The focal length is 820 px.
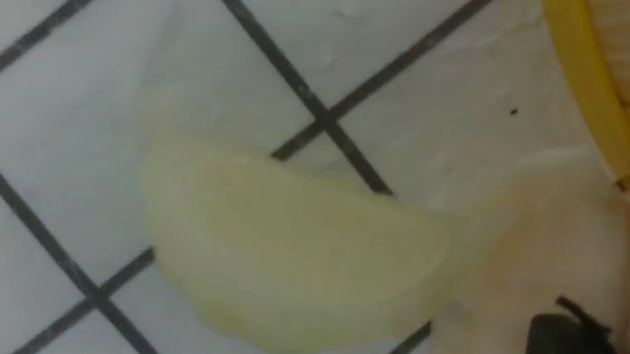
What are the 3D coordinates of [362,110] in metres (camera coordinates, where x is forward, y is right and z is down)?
(0.129, 0.008, -0.010)

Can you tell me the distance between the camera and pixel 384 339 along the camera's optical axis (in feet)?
0.428

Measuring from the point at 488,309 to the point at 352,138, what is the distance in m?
0.033

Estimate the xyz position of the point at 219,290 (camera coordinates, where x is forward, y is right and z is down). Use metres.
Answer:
(0.129, -0.015, 0.018)

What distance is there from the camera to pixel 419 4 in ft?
0.428

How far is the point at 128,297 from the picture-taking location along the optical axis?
0.435 ft

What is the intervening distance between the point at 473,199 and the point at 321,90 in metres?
0.029

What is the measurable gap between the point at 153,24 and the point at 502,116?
0.186 feet

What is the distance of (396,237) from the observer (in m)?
0.127

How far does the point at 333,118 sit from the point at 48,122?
45mm

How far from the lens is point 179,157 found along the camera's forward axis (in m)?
0.127

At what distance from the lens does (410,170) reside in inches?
5.01

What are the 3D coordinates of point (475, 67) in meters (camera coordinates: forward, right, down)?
(0.131, 0.026, -0.018)

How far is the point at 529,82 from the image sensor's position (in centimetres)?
13.1

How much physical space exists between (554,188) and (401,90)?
0.091 ft

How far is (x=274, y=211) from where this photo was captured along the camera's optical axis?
0.126m

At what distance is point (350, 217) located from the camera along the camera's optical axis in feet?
0.415

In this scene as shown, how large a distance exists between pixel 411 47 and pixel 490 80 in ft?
0.045
